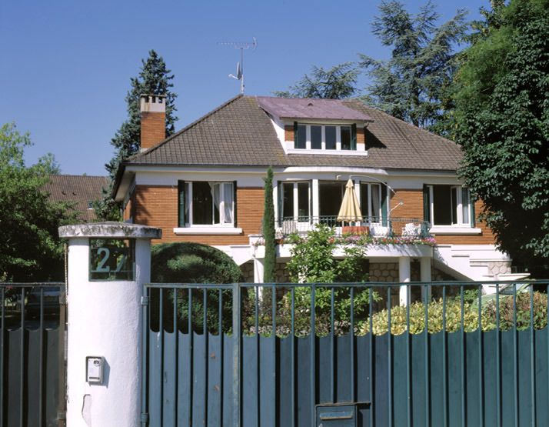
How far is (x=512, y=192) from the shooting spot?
19391 millimetres

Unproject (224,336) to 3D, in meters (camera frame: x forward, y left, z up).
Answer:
(6.95, 0.52, -1.27)

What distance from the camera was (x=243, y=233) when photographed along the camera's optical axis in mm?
23984

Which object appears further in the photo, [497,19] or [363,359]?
[497,19]

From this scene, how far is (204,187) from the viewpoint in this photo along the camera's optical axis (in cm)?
2394

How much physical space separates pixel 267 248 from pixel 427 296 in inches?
594

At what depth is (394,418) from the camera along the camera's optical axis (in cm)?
704

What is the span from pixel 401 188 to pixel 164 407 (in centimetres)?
1951

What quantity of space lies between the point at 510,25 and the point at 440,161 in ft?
21.0

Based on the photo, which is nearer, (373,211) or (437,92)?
(373,211)

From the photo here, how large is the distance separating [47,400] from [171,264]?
570 cm

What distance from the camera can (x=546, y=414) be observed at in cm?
744

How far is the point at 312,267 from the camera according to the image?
64.0ft

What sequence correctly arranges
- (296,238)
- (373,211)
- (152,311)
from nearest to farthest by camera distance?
(152,311) < (296,238) < (373,211)

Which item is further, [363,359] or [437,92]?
[437,92]

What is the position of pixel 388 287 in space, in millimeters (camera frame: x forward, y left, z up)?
(7047, -1191, -770)

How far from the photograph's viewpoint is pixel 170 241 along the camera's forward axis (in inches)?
910

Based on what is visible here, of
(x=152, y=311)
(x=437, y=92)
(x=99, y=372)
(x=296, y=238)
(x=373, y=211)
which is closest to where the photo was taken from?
(x=99, y=372)

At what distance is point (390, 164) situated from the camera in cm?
2520

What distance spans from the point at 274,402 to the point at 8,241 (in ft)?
63.3

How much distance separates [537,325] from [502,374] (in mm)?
2653

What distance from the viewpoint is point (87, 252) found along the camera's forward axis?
7012mm

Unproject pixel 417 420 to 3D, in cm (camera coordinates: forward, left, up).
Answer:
(710, -150, -217)
